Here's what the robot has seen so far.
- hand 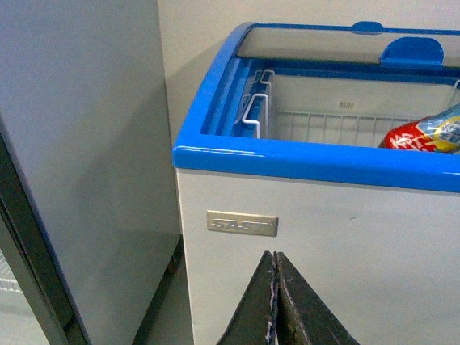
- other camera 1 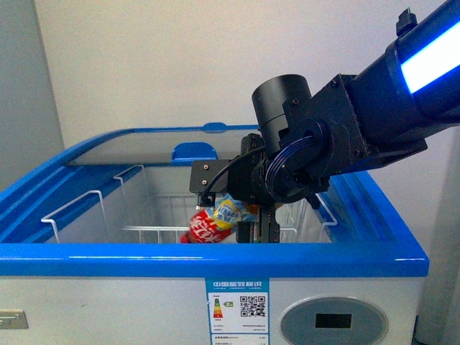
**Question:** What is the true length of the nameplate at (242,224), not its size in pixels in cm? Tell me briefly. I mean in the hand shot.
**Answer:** Probably 6.8 cm.

